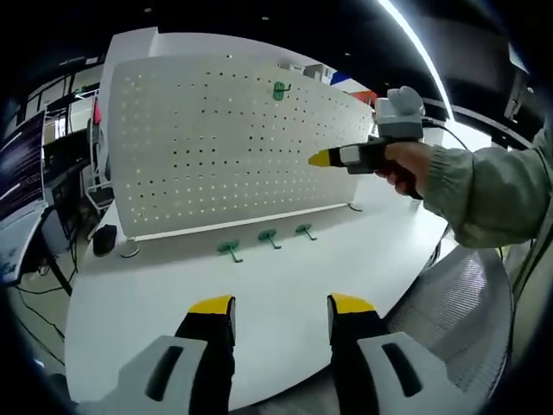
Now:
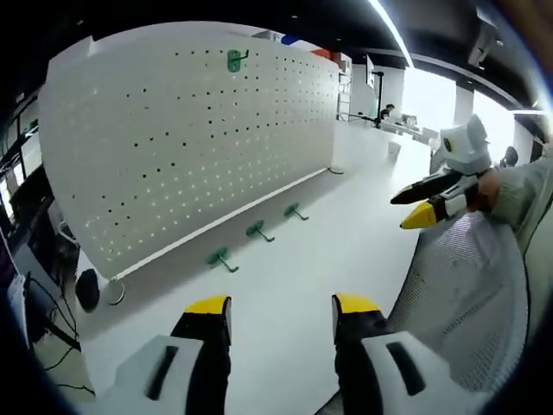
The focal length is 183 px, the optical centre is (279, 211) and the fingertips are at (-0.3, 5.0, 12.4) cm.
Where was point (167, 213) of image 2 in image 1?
[197, 201]
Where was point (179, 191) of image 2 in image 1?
[211, 186]
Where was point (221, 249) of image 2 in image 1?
[233, 242]
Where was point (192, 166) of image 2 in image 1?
[225, 169]
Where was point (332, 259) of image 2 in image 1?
[328, 275]
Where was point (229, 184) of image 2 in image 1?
[255, 193]
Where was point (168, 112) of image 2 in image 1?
[215, 120]
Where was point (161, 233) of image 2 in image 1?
[187, 216]
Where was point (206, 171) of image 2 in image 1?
[238, 177]
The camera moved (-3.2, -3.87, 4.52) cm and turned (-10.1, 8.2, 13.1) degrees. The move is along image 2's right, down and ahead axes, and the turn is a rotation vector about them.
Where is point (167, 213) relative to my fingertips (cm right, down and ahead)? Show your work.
Same point in image 1: (197, 201)
Lens distortion: noticeable, but triangulation still works here
Without the rotation = (197, 201) rotated by (10.1, -8.2, -13.1) degrees = (158, 190)
Shift in y = 190 - 213 = -23 px
Pixels from centre = 190 - 211 = -21 px
Depth = (focal length * move down - pixels from centre * move ahead) / shift = (183 * (-3.87) - (-21) * 4.52) / (-23) = (-708.21 - (-94.92)) / (-23) = -613.29 / (-23) = 26.7 cm
Right of the camera ~ -19.0 cm
Down from the camera ~ 0.3 cm
Offset = (right, down, depth) - fingertips = (-19.0, 0.3, 26.7) - (-0.3, 5.0, 12.4) = (-18.7, -4.7, 14.3) cm
Between the fingers? no
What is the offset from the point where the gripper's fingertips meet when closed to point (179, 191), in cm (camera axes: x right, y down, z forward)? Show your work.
Same point in image 1: (211, 186)
Lens distortion: too large to triangulate
Depth ~ 27.8 cm
Right of the camera ~ -17.2 cm
Down from the camera ~ -3.4 cm
Offset = (right, down, depth) - fingertips = (-17.2, -3.4, 27.8) - (-0.3, 5.0, 12.4) = (-16.9, -8.4, 15.4) cm
Between the fingers? no
